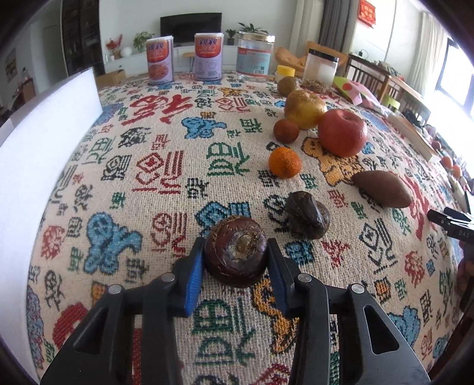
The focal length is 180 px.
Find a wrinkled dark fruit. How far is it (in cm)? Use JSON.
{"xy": [308, 215], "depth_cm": 11.6}
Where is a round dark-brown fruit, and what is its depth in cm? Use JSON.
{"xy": [235, 251], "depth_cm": 9.8}
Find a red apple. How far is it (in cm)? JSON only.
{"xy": [342, 132], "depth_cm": 18.1}
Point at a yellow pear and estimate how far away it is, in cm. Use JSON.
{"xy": [303, 109], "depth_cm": 21.4}
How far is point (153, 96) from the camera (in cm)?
29.7
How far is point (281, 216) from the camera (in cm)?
15.0
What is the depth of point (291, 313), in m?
0.062
